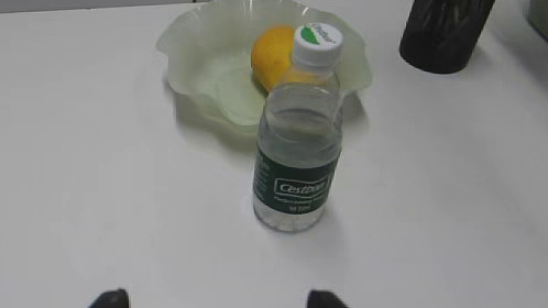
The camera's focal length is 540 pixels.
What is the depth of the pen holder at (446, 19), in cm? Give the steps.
Real span ≈ 7.4 cm
Edge pixels: (414, 2), (483, 24)
Apparent span = √((483 − 414)² + (24 − 2)²) = 72 px
Distance = focal length × real span ÷ apparent span = 540 × 7.4 ÷ 72 = 55.5 cm
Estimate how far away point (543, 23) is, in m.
0.661
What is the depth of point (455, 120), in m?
0.550
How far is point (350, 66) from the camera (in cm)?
53.6
